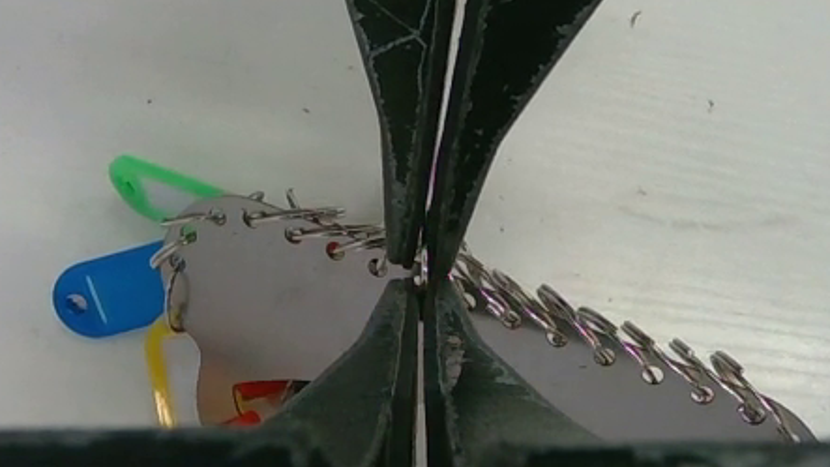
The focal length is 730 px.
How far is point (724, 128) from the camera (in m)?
0.234
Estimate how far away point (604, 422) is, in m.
0.143
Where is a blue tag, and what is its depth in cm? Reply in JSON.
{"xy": [107, 295], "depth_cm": 19.9}
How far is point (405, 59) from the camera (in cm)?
9.8
